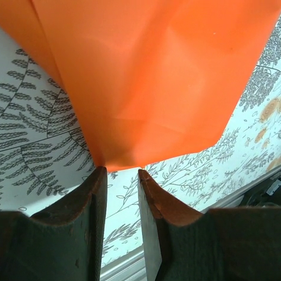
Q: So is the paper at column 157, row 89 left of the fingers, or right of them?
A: right
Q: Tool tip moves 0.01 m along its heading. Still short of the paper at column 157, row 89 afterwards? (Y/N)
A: Y
